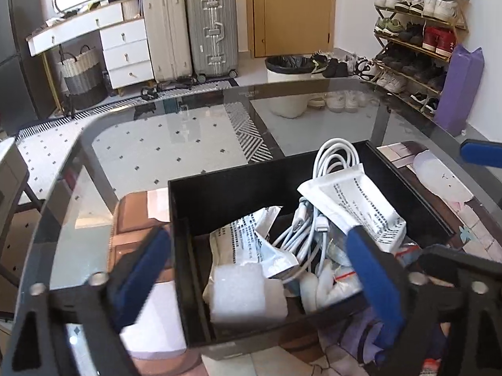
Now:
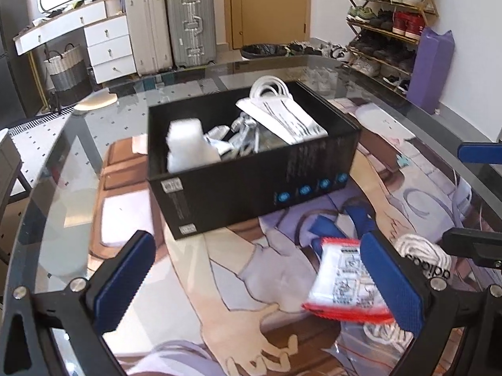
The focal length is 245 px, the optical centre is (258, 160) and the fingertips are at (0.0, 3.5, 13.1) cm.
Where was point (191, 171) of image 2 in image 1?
[251, 330]
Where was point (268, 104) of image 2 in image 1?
[340, 188]
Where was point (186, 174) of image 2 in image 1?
[246, 337]
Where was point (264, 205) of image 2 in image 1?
[329, 324]
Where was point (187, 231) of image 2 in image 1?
[232, 356]
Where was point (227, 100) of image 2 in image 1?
[279, 172]
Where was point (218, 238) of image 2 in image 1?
[268, 360]
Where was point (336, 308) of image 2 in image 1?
out of view
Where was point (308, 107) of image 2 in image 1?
[382, 184]
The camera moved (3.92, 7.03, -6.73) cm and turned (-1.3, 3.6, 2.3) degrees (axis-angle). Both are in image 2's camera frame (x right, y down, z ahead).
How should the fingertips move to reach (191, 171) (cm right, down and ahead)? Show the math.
Same point in image 1: (251, 330)
Lens distortion: too large to triangulate
Estimated depth ≈ 15.8 cm
Right of the camera ≈ -4.5 cm
Down from the camera ≈ 0.7 cm
Offset = (right, down, depth) − fingertips = (-4.5, 0.7, 15.8) − (0.0, 3.5, 13.1) = (-4.5, -2.8, 2.7) cm
If I closed now, would that point be between the fingertips? no
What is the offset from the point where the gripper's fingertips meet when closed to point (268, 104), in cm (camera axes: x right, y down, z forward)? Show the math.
Same point in image 1: (340, 188)
Lens distortion: small
Corrected for the turn = (340, 188) rotated by (1.3, -3.6, -2.3) degrees = (324, 179)
Shift in y = 179 − 104 = 75 px
Pixels from centre = 179 − 160 = 19 px
Depth = (focal length × move down − pixels from centre × move ahead) ÷ shift = (245 × 7.03 − 19 × (-6.73)) ÷ 75 = (1722.35 − (-127.87)) ÷ 75 = 1850.22 ÷ 75 = 24.7 cm
Right of the camera = (x − centre x) × depth ÷ focal length = (268 − 258) × 24.7 ÷ 245 = 1.0 cm
Down from the camera = (y − centre y) × depth ÷ focal length = (104 − 160) × 24.7 ÷ 245 = -5.6 cm
Offset = (right, down, depth) − fingertips = (1.0, -5.6, 24.7) − (0.0, 3.5, 13.1) = (1.0, -9.1, 11.6) cm
If I closed now, would that point be between the fingertips? no
